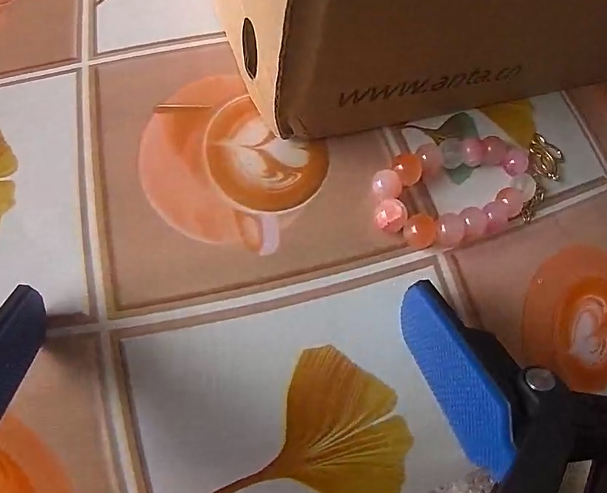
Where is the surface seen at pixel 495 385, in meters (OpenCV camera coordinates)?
(0.037, 0.027, 0.078)

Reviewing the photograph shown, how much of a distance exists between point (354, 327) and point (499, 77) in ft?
0.327

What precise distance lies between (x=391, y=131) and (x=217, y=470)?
0.119 metres

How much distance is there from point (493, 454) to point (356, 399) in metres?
0.050

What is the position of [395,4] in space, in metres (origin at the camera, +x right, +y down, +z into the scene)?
(0.023, -0.055, 0.092)

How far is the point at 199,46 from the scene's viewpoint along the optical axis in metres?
0.153

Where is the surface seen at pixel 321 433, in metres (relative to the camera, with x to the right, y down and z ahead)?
(0.006, 0.050, 0.112)

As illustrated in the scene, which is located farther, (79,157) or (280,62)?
(79,157)

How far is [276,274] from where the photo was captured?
0.413 feet

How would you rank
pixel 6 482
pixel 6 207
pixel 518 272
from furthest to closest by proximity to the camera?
1. pixel 518 272
2. pixel 6 207
3. pixel 6 482

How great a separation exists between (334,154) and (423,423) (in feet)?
0.288

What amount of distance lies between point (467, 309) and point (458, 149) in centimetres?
5.8

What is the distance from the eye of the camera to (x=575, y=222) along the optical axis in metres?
0.150

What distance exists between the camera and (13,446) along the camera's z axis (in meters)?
0.094

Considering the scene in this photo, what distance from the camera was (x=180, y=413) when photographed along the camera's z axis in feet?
0.354

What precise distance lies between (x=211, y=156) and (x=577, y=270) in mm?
136

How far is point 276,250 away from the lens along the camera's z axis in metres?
0.129

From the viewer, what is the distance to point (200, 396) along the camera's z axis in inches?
4.35

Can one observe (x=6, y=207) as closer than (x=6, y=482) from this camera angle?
No

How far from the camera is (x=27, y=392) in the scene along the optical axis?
10.1 cm

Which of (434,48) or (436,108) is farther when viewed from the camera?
(436,108)

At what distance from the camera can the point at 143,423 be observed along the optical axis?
10.5 centimetres

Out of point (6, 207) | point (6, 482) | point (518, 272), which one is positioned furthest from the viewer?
point (518, 272)
